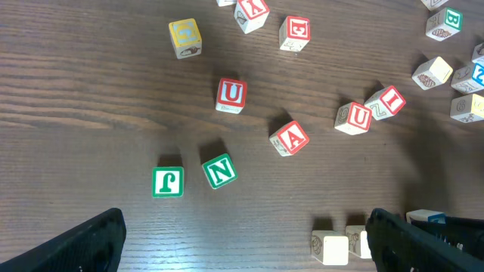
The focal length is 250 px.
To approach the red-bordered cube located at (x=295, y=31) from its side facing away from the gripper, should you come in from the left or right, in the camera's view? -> Right
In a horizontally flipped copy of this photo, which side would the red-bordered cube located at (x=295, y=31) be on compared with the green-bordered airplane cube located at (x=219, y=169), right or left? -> Left
